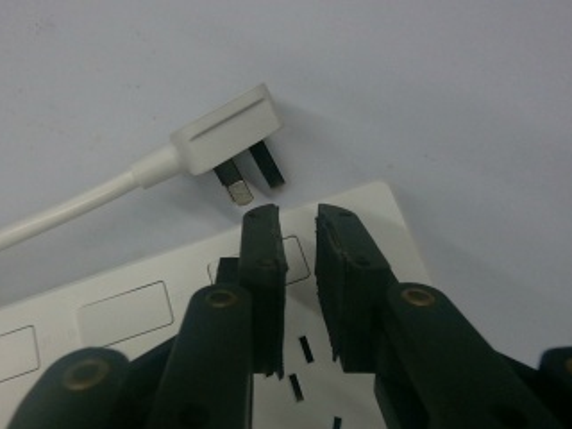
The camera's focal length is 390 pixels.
<question>Could you figure out which of point [97, 320] and point [410, 177] is farther away?</question>
<answer>That's point [410, 177].</answer>
<question>What's the depth of the plug at [229, 142] in this frame (mm)?</question>
<answer>Its depth is about 122 millimeters.</answer>
<question>I'd like the distance from the camera to the strip at [108, 329]. In mm, please.</question>
<answer>About 116 millimeters from the camera.</answer>
<question>Tell me how far into the scene point [24, 267] sits, measured from the camera. In mm, please.</question>
<answer>148 millimeters or so.</answer>
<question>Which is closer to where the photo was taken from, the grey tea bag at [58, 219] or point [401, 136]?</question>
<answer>I don't see any grey tea bag in this image.</answer>
